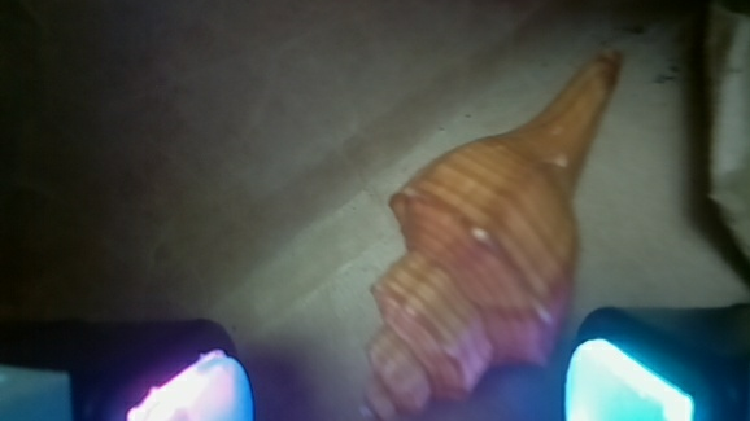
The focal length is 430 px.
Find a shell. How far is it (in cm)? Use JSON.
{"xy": [474, 298], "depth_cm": 6.0}
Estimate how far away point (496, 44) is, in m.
0.09
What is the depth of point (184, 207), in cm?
8.2
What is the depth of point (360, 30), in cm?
8.3
